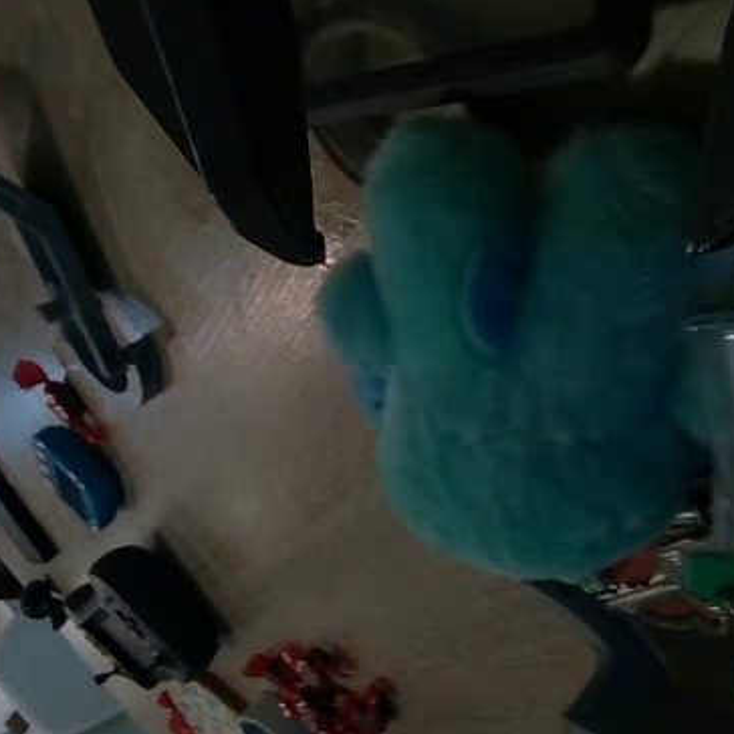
is the teal plush at 505,327 thinner than 3cm across
True or false?
Answer: false
